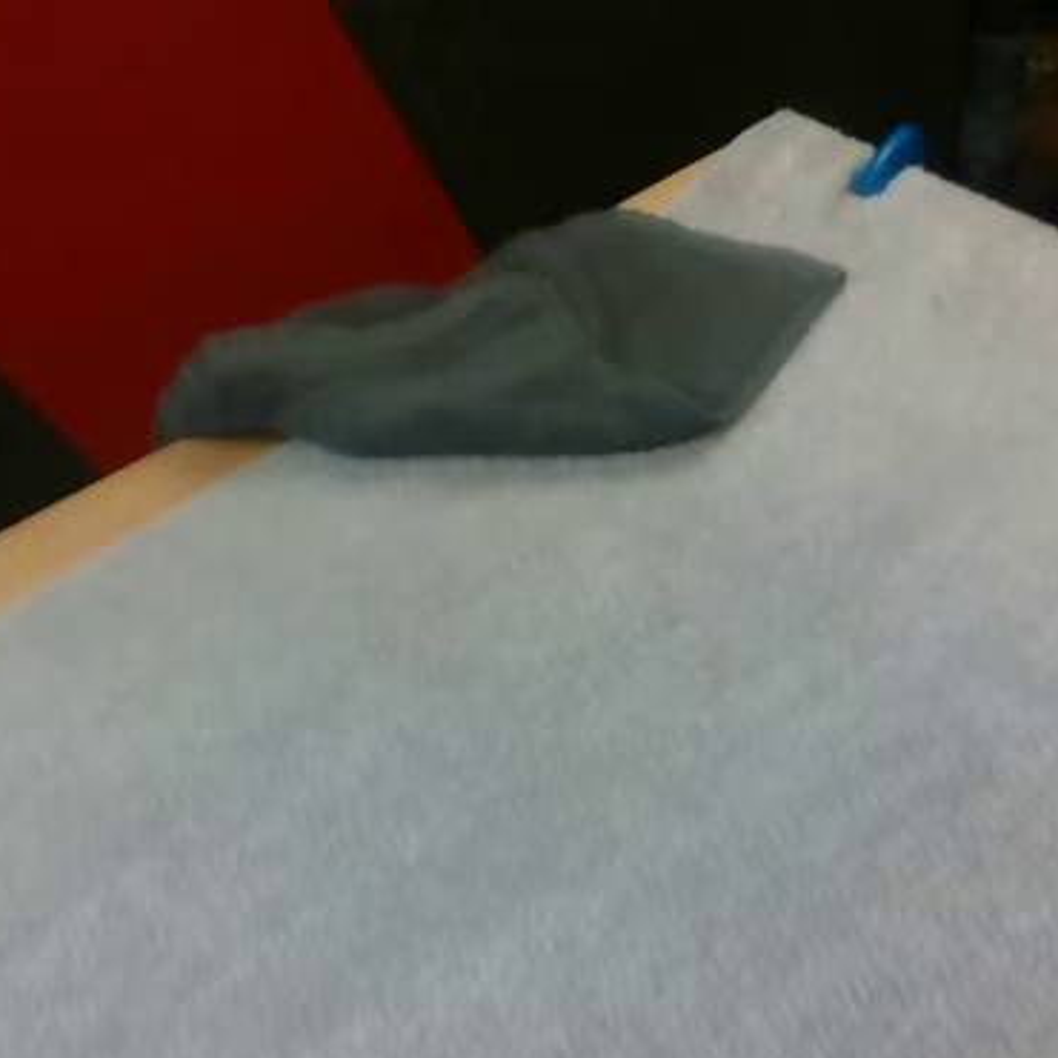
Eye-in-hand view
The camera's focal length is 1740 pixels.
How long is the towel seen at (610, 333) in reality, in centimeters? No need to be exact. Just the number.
24
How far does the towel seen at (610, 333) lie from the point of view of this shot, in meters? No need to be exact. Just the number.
0.72
